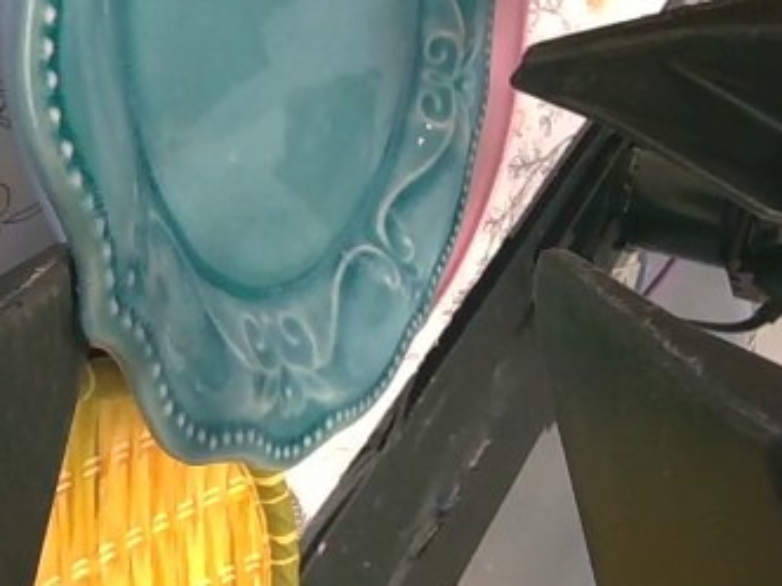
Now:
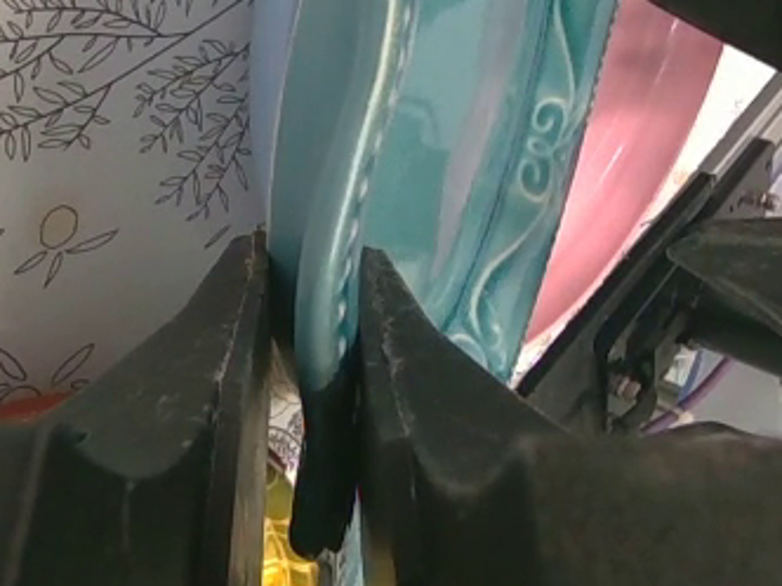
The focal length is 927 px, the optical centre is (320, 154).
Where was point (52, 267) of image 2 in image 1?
out of view
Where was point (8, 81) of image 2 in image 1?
out of view
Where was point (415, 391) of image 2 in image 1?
on the gripper
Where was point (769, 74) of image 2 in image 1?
out of view
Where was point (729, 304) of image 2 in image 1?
[657, 204]
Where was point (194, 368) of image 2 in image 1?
on the gripper
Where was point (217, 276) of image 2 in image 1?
on the gripper
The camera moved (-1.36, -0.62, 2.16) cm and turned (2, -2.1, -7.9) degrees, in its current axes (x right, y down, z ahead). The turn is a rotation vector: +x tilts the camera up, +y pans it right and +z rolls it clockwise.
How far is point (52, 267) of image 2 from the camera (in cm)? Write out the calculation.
Same point in image 1: out of view, so can't triangulate
Estimated depth ≈ 17.5 cm
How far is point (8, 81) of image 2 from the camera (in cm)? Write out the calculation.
Same point in image 1: out of view, so can't triangulate
Estimated depth ≈ 15.8 cm
